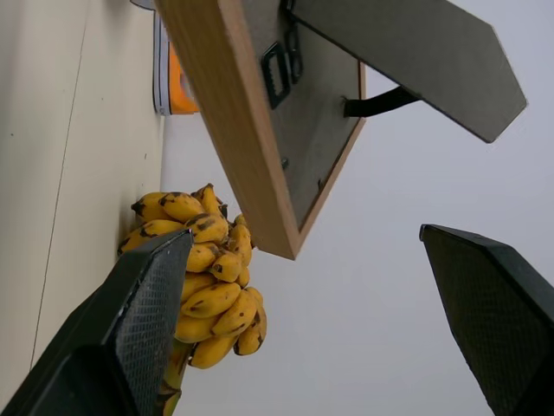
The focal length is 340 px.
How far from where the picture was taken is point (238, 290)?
0.443m

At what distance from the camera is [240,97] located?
12.1 centimetres

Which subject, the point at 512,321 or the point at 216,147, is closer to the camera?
the point at 512,321

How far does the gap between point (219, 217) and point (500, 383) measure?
0.390 m

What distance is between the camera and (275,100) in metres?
0.142

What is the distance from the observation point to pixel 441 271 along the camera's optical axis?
95 mm

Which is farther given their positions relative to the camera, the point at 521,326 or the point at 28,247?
the point at 28,247

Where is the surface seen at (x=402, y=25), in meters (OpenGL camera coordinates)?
(0.059, 0.083, -0.152)

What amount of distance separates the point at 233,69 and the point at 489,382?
0.112 meters

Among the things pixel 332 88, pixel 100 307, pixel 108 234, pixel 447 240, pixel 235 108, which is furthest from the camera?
pixel 108 234

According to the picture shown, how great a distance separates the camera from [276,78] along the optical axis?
140mm

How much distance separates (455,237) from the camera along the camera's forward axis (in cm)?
8.7

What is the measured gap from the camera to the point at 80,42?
1.000 ft

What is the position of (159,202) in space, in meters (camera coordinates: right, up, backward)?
(-0.141, 0.007, -0.422)

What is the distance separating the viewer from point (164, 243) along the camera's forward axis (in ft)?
0.274

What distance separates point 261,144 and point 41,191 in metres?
0.199

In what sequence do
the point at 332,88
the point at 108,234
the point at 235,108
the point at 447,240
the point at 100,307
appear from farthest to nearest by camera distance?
the point at 108,234 → the point at 332,88 → the point at 235,108 → the point at 447,240 → the point at 100,307

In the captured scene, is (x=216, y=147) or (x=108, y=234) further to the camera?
(x=108, y=234)

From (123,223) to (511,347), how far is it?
451mm

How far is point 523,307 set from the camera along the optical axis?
63 mm

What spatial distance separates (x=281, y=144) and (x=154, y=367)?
0.345ft

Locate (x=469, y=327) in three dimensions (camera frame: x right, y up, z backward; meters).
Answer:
(0.047, -0.028, -0.080)

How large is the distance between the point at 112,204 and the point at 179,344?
0.663 feet
